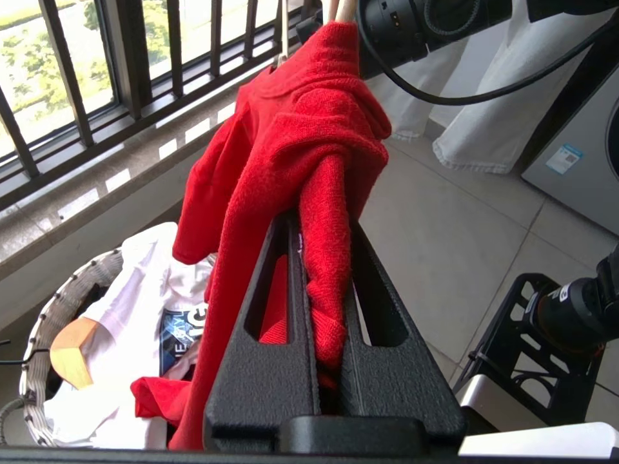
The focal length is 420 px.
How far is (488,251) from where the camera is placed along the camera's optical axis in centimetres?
137.7

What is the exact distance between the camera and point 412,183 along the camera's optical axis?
1487 millimetres

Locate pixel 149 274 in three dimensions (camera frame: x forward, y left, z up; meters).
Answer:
(0.698, 0.277, -0.074)

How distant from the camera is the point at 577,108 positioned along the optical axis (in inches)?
53.82

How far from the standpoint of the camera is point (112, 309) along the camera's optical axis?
2.166ft

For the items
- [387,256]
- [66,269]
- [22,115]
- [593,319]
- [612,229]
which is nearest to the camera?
[593,319]

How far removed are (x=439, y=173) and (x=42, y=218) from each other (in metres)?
1.264

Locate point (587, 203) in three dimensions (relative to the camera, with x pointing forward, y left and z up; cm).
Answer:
(151.8, -95.6, 9.6)

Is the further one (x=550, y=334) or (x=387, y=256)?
(x=387, y=256)

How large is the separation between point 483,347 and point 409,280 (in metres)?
0.653

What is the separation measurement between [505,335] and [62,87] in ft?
2.893

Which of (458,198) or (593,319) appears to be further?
(458,198)

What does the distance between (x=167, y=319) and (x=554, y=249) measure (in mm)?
1296

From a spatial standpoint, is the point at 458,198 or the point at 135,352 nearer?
the point at 135,352

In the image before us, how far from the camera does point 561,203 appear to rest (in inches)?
62.55

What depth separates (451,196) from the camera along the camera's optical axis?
4.886 ft

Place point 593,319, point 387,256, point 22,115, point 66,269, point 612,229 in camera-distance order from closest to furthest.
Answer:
point 593,319, point 22,115, point 66,269, point 387,256, point 612,229

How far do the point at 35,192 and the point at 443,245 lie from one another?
112.8cm

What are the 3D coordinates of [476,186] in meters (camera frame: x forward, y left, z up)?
(1.547, -0.591, 0.162)

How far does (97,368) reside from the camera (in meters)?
0.623

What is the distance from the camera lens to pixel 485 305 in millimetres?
1249

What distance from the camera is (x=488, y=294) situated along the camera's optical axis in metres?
1.274

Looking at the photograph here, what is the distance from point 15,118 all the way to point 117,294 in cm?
39.9
